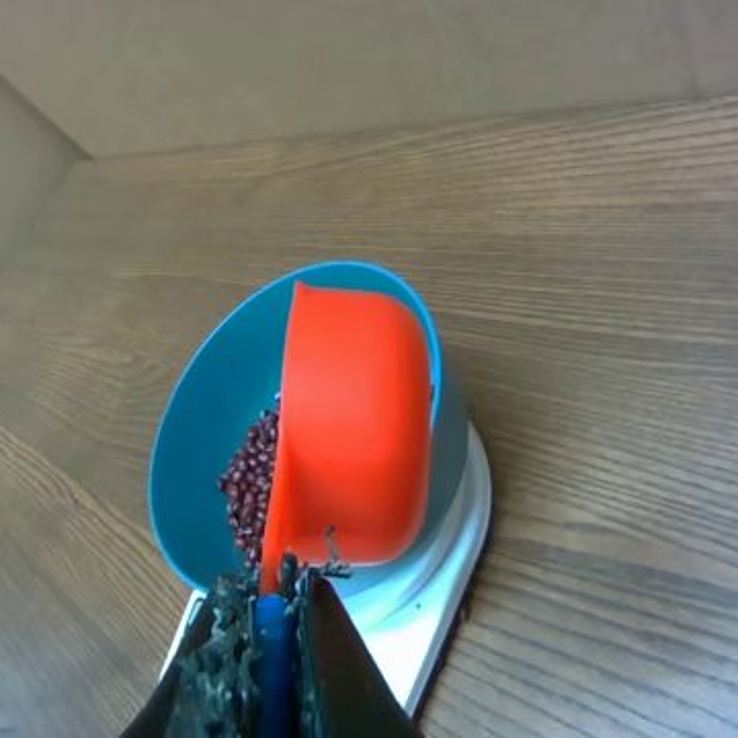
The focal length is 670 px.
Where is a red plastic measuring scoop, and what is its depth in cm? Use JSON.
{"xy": [353, 392], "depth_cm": 12.6}
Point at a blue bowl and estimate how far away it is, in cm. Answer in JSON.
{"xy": [226, 388], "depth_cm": 37.8}
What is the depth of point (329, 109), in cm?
57.3
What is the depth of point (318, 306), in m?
0.139
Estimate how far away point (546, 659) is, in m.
0.284
